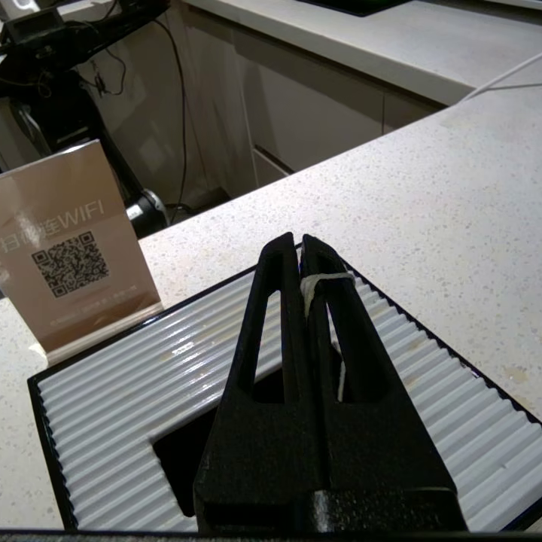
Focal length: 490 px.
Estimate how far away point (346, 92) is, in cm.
93.2
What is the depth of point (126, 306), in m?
0.406
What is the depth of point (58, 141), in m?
1.201
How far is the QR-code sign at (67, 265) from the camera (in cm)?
34.8
